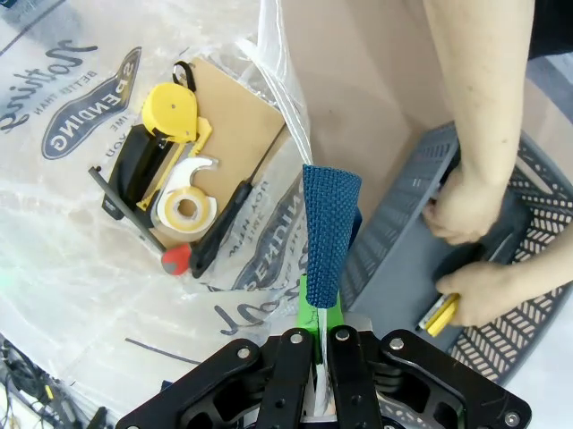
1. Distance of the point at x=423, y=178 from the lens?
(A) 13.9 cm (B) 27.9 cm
B
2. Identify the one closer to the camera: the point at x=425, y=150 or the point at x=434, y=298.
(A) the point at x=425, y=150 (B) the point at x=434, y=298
A
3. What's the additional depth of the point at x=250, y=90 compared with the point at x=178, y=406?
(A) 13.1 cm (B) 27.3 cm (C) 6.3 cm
B
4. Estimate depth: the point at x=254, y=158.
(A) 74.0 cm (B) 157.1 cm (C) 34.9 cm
C
